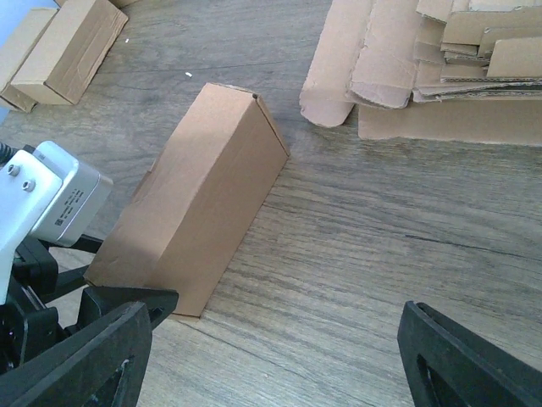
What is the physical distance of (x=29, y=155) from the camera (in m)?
0.16

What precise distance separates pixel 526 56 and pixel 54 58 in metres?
0.57

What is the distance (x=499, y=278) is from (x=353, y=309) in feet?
0.33

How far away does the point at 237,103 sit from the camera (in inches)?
9.88

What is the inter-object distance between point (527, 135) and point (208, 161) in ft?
0.76

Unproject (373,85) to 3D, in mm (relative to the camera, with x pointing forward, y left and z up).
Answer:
(303, -96, 109)

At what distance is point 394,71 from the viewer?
1.009ft

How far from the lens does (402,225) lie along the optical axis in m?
0.26

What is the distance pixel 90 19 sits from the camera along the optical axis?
51.1 cm

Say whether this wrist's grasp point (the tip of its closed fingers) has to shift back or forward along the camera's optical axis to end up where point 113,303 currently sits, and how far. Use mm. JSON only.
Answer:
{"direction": "forward", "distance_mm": 76}

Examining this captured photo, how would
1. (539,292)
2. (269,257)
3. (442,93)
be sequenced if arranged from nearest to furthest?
(539,292)
(442,93)
(269,257)

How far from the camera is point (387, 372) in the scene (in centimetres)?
22.6

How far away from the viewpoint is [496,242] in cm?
23.2

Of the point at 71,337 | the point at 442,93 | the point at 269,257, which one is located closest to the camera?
the point at 71,337

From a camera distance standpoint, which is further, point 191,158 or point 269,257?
point 269,257

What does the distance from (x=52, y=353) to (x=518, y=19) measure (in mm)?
308

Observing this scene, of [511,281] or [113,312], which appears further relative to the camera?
[511,281]

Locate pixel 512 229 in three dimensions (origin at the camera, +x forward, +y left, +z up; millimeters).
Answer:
(232, -173, -18)

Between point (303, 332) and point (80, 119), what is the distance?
0.45m

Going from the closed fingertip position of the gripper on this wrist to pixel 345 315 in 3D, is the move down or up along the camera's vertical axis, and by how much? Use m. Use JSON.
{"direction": "down", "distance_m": 0.050}

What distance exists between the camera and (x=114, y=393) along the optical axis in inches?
2.60

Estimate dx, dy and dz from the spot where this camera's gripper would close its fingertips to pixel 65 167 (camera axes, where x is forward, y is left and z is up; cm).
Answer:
(6.2, 9.9, 5.2)

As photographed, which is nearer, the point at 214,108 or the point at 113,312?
the point at 113,312

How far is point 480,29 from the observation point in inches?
9.48

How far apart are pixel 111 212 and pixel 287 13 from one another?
1.077ft

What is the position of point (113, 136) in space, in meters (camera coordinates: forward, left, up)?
(0.445, 0.212, 0.090)

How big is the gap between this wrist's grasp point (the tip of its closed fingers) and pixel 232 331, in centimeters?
20.0
